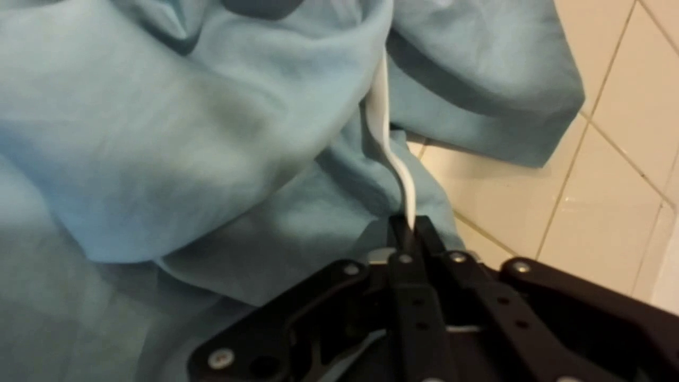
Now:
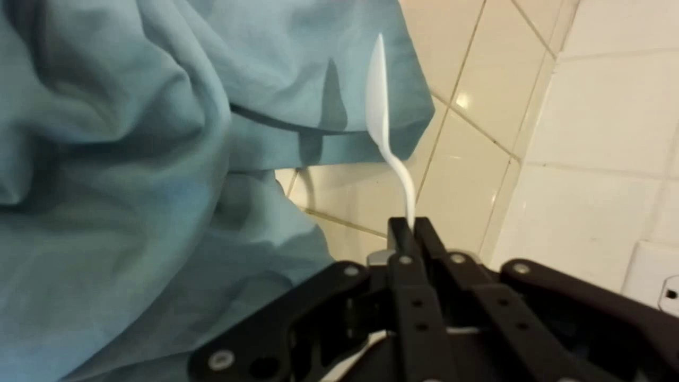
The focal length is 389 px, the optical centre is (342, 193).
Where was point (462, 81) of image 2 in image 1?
[604, 97]
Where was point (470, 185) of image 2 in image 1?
[614, 220]
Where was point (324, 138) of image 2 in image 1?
[459, 111]
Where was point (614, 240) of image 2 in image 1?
out of view
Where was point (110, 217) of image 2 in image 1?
[262, 80]
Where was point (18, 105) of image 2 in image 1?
out of view
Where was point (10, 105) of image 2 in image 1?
out of view
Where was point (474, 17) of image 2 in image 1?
[618, 32]
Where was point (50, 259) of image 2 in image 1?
[205, 93]
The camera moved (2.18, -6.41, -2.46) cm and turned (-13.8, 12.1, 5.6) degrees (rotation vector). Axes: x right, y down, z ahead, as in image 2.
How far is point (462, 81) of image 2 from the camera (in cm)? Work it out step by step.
Match in image 1: (604, 97)
Lens distortion: small
Corrected for the turn = (604, 97) rotated by (13.8, -12.1, -5.6) degrees = (502, -15)
Disparity in y = -15 - 81 = -96 px
Pixels from centre = -15 - 193 = -208 px
Depth = (focal length × move down - pixels from centre × move ahead) / disparity = (389 × (-6.41) - (-208) × (-2.46)) / (-96) = (-2493.49 - 511.68) / (-96) = -3005.17 / (-96) = 31.3 cm
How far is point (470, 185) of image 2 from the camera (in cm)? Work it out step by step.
Match in image 1: (614, 220)
Lens distortion: small
Corrected for the turn = (614, 220) rotated by (13.8, -12.1, -5.6) degrees = (507, 107)
Disparity in y = 107 - 185 = -78 px
Pixels from centre = 107 - 193 = -86 px
Depth = (focal length × move down - pixels from centre × move ahead) / disparity = (389 × (-6.41) - (-86) × (-2.46)) / (-78) = (-2493.49 - 211.56) / (-78) = -2705.05 / (-78) = 34.7 cm
